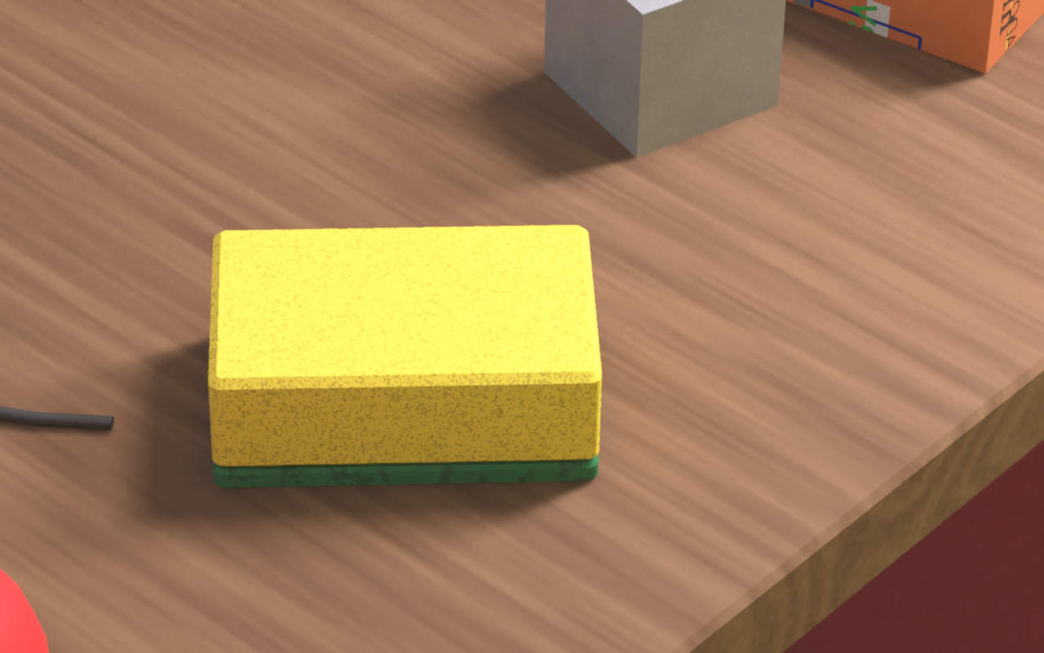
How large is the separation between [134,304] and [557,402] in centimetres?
12.8

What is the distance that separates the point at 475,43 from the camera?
1.01m

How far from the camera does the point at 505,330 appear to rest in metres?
0.86

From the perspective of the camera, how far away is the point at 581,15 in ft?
3.17

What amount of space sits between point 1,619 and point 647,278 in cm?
24.0

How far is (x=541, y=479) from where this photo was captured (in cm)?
86.3

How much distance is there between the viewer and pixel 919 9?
999 mm

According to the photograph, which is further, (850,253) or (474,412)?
(850,253)

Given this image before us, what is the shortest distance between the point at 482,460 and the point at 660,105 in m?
0.14

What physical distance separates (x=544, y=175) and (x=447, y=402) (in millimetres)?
129

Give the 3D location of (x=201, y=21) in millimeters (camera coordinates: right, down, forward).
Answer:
(-90, -86, 1014)

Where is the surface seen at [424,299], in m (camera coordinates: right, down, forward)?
(-0.023, -0.006, 0.865)

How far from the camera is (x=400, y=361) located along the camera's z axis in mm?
847

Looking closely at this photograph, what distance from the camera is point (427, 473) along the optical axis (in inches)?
33.88

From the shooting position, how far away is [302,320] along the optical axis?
2.816 feet

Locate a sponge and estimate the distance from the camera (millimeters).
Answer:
(403, 357), 848 millimeters

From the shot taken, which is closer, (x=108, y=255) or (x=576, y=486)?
(x=576, y=486)

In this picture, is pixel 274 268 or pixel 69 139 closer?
pixel 274 268
